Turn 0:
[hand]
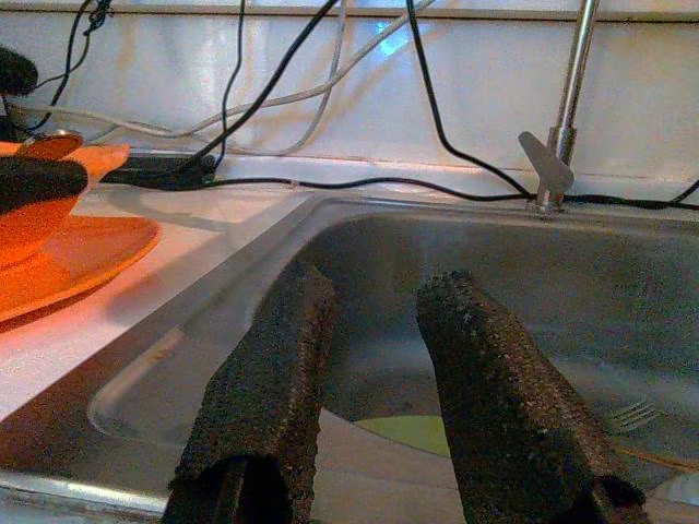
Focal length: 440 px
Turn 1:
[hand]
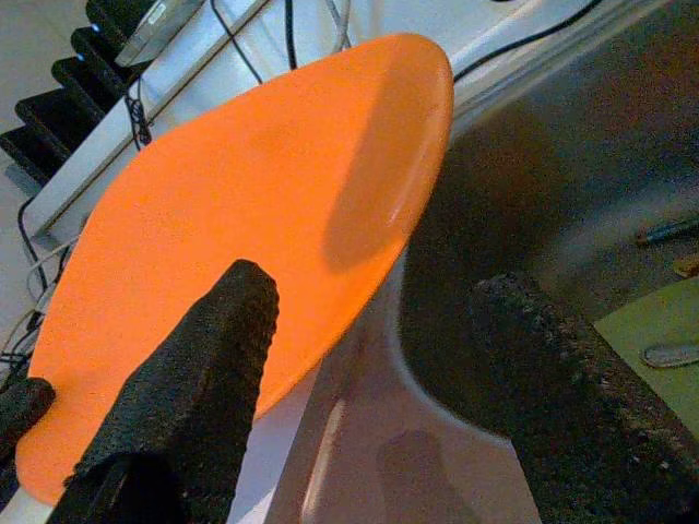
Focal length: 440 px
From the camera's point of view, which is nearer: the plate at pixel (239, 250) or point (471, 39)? The plate at pixel (239, 250)
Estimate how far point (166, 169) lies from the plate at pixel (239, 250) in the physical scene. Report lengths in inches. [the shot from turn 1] About 4.6 inches
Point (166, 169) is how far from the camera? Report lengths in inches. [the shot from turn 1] About 10.9 inches
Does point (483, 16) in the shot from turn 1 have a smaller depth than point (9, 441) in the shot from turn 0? No
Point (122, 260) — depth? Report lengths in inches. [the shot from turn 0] About 8.9 inches
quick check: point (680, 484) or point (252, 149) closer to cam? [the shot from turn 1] Point (680, 484)
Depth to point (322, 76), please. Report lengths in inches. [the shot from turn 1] About 9.0 inches
